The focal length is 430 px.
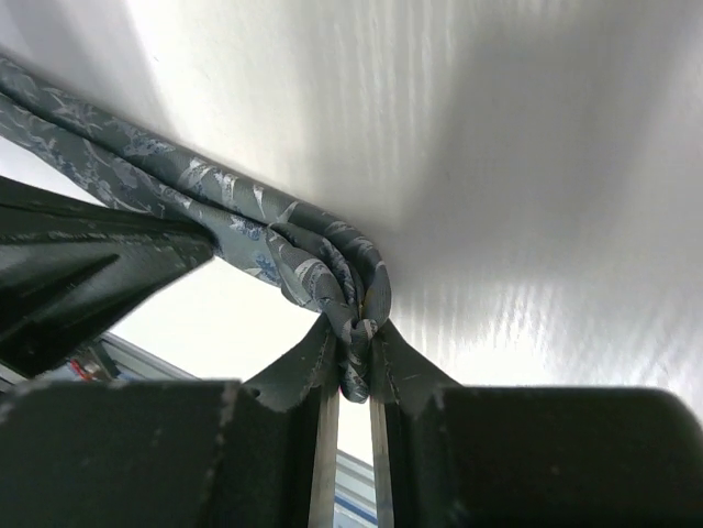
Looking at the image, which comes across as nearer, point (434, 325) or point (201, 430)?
point (201, 430)

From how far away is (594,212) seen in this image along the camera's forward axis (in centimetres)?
11.4

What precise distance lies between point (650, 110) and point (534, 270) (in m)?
0.053

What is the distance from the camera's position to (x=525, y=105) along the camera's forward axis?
0.107 metres

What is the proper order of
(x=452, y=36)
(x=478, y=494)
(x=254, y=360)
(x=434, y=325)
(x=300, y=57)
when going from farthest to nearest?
(x=254, y=360)
(x=434, y=325)
(x=300, y=57)
(x=452, y=36)
(x=478, y=494)

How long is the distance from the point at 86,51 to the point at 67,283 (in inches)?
3.82

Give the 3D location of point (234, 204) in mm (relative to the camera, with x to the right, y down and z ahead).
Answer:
(-49, -22, 171)

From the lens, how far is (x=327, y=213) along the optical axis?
0.158 m

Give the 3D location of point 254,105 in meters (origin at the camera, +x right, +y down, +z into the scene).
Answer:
(-0.036, -0.054, 0.150)

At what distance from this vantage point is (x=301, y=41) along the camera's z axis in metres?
0.128

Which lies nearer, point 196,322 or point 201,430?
point 201,430

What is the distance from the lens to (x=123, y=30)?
16.0cm

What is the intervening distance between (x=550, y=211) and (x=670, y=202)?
2.7 cm

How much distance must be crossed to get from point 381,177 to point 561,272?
0.062m

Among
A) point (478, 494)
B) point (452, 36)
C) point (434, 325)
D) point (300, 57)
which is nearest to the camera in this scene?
point (478, 494)

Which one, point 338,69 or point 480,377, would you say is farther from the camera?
point 480,377

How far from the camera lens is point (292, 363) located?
0.097m

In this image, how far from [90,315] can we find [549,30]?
0.581ft

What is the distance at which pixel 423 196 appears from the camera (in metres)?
0.138

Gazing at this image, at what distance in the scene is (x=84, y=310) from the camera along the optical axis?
164 mm

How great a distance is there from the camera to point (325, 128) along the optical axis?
0.141 meters

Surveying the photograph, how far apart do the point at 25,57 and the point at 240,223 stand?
139 mm

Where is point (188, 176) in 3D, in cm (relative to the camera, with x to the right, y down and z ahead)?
(-6.9, -3.4, 17.6)
